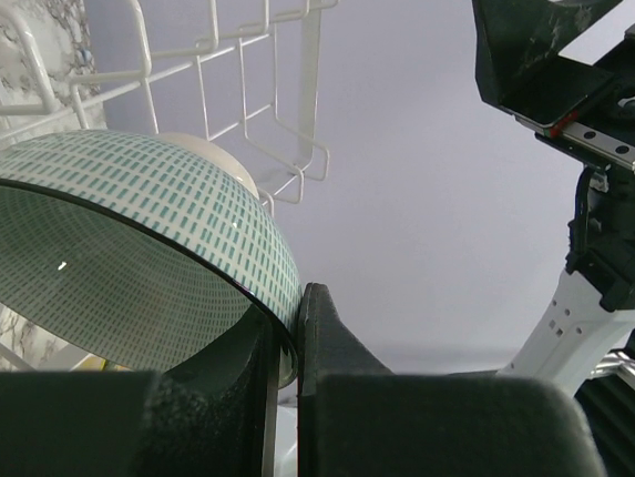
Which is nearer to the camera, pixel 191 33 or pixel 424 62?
pixel 191 33

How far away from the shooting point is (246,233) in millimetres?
106

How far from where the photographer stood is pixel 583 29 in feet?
0.880

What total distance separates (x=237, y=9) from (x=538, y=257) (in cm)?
63.1

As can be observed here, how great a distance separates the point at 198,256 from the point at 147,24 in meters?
0.527

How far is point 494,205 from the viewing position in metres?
0.706

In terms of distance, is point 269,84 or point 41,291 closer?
point 41,291

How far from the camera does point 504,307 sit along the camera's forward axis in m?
0.821

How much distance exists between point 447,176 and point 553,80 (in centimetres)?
40.4

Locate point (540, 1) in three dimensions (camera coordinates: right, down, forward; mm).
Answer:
(124, -131, 239)

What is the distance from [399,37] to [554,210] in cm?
39.4

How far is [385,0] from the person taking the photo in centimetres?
54.9

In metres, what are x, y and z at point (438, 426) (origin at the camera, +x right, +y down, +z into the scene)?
(0.009, 0.014, 0.032)

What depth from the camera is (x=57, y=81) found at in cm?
37.0

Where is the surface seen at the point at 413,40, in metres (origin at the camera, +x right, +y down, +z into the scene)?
(0.128, -0.263, 0.575)

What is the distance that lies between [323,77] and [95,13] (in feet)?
0.906

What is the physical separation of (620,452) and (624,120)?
2.869 m

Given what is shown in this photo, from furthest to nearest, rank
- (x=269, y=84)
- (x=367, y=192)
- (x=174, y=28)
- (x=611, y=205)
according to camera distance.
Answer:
(x=367, y=192) > (x=269, y=84) > (x=174, y=28) > (x=611, y=205)

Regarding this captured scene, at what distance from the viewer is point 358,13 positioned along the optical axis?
0.552 m

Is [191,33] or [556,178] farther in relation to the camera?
[556,178]

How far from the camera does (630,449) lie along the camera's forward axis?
2337 millimetres

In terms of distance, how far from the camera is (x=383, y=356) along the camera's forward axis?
833 mm

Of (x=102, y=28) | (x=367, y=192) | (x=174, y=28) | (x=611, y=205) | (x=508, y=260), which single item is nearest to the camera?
(x=611, y=205)
